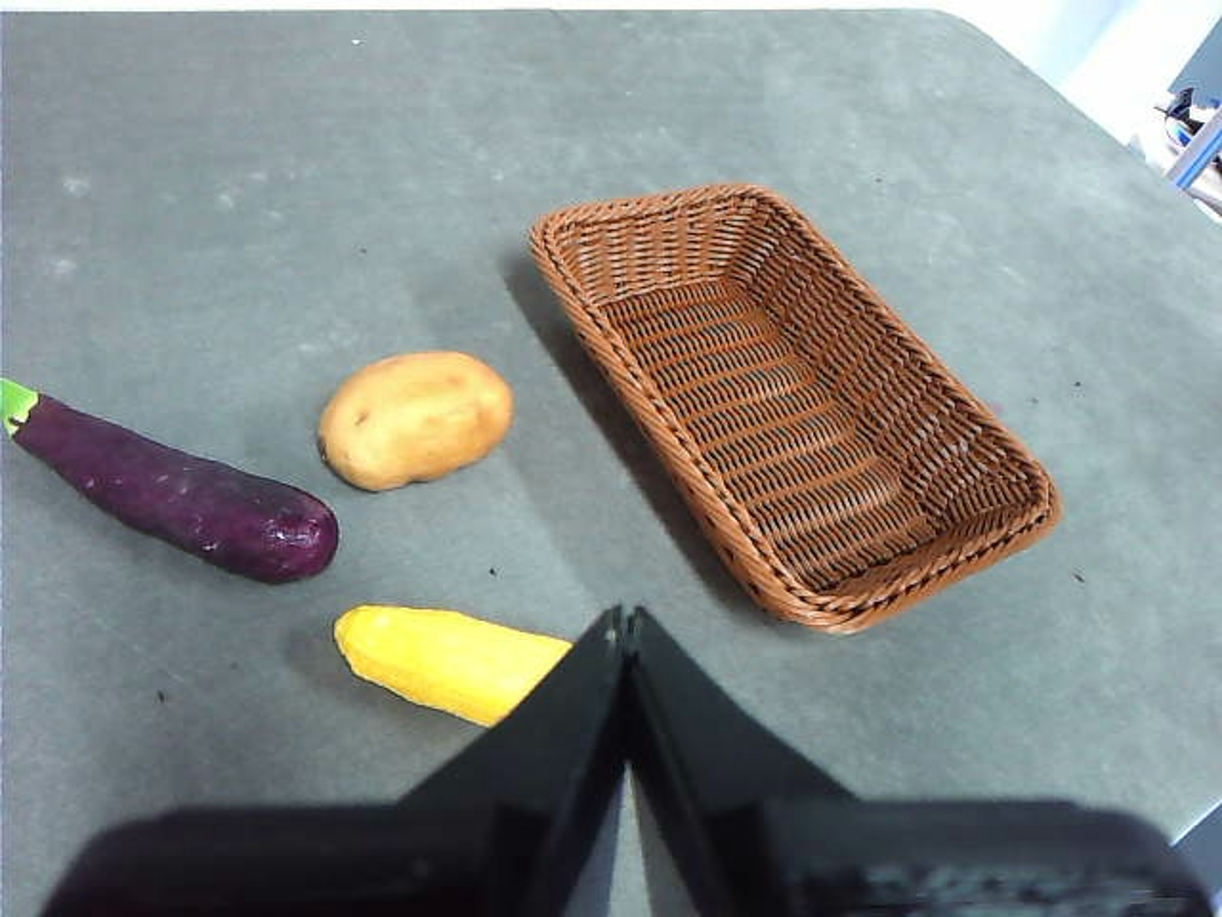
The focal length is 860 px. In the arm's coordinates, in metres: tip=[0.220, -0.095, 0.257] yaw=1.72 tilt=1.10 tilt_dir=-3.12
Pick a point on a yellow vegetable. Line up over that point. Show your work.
Yellow vegetable: at (468, 667)
Spot straight below the gripper: below the picture
Offset right in the picture ~ -0.016 m
Offset up in the picture ~ 0.100 m
Picture right, in the arm's axes = (cos(yaw), sin(yaw)) = (cos(1.72), sin(1.72)) = (-0.149, 0.989)
Picture up, in the arm's axes = (-sin(yaw), cos(yaw)) = (-0.989, -0.149)
Move = offset right * picture right + offset up * picture up = -0.016 * (-0.149, 0.989) + 0.100 * (-0.989, -0.149) = (-0.097, -0.031) m
Target = tip + move = (0.220, -0.095) + (-0.097, -0.031) = (0.123, -0.126) m
Length of the move = sqrt((-0.097)**2 + (-0.031)**2) = 0.102 m
Lined up already (within 0.02 m)? 0.102 >= 0.02, so no
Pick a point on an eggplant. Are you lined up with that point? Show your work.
Eggplant: at (256, 526)
Spot straight below the gripper: below the picture
Offset right in the picture ~ -0.110 m
Offset up in the picture ~ 0.152 m
Picture right, in the arm's axes = (cos(yaw), sin(yaw)) = (cos(1.72), sin(1.72)) = (-0.149, 0.989)
Picture up, in the arm's axes = (-sin(yaw), cos(yaw)) = (-0.989, -0.149)
Move = offset right * picture right + offset up * picture up = -0.110 * (-0.149, 0.989) + 0.152 * (-0.989, -0.149) = (-0.134, -0.131) m
Target = tip + move = (0.220, -0.095) + (-0.134, -0.131) = (0.086, -0.226) m
Length of the move = sqrt((-0.134)**2 + (-0.131)**2) = 0.187 m
Lined up (within 0.02 m)? 0.187 >= 0.02, so no
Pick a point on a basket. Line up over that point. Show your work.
Basket: at (850, 482)
Spot straight below the gripper: below the picture
Offset right in the picture ~ 0.187 m
Offset up in the picture ~ 0.253 m
Picture right, in the arm's axes = (cos(yaw), sin(yaw)) = (cos(1.72), sin(1.72)) = (-0.149, 0.989)
Picture up, in the arm's axes = (-sin(yaw), cos(yaw)) = (-0.989, -0.149)
Move = offset right * picture right + offset up * picture up = 0.187 * (-0.149, 0.989) + 0.253 * (-0.989, -0.149) = (-0.278, 0.147) m
Target = tip + move = (0.220, -0.095) + (-0.278, 0.147) = (-0.058, 0.052) m
Length of the move = sqrt((-0.278)**2 + 0.147**2) = 0.314 m
Lined up already (within 0.02 m)? 0.314 >= 0.02, so no
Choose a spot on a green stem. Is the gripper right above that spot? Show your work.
Green stem: at (20, 400)
Spot straight below the gripper: below the picture
Offset right in the picture ~ -0.222 m
Offset up in the picture ~ 0.204 m
Picture right, in the arm's axes = (cos(yaw), sin(yaw)) = (cos(1.72), sin(1.72)) = (-0.149, 0.989)
Picture up, in the arm's axes = (-sin(yaw), cos(yaw)) = (-0.989, -0.149)
Move = offset right * picture right + offset up * picture up = -0.222 * (-0.149, 0.989) + 0.204 * (-0.989, -0.149) = (-0.169, -0.250) m
Target = tip + move = (0.220, -0.095) + (-0.169, -0.250) = (0.051, -0.345) m
Length of the move = sqrt((-0.169)**2 + (-0.250)**2) = 0.302 m
Lined up (within 0.02 m)? 0.302 >= 0.02, so no
